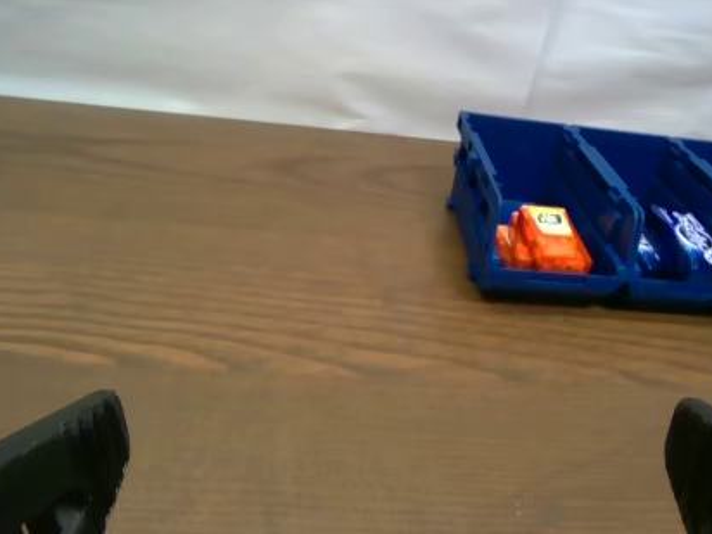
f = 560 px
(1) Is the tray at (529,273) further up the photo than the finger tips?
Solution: yes
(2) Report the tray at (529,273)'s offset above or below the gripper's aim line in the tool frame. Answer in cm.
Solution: 12.3 cm down
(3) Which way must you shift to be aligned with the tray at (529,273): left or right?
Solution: right
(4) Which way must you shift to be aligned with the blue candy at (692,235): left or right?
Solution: right
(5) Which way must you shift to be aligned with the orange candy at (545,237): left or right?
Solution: right
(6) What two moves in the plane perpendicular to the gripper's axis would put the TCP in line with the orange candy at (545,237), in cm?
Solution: 9.4 cm to the right; 11.0 cm down
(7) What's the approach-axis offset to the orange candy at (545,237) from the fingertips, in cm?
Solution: roughly 28.4 cm
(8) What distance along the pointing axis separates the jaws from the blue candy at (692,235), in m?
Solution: roughly 0.309 m
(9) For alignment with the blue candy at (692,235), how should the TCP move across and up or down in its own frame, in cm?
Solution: 20.7 cm to the right; 11.8 cm down
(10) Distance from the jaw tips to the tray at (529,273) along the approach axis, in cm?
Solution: roughly 25.5 cm
